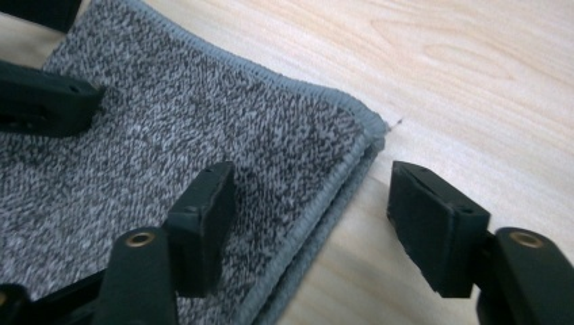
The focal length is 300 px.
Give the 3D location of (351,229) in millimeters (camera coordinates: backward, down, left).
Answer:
(-109, 25, -24)

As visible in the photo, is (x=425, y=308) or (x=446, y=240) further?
(x=425, y=308)

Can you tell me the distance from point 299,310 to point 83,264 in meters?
0.075

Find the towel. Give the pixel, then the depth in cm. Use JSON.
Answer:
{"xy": [203, 136], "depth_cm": 10.1}

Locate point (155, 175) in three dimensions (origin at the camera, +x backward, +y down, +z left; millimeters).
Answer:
(-103, 5, 46)

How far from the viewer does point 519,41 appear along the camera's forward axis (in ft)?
0.414

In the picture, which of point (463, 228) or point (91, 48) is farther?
point (91, 48)

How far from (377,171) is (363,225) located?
0.022 metres

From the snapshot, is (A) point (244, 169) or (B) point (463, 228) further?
(A) point (244, 169)

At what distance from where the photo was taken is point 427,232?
0.241ft

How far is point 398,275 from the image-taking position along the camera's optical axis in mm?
103

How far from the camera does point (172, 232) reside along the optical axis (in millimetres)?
64

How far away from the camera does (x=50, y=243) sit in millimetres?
116

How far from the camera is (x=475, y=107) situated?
119mm

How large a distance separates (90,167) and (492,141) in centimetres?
16.4

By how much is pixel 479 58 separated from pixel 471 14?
0.024m

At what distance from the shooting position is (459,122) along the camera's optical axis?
4.63 inches

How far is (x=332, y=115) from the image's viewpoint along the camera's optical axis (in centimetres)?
9.0
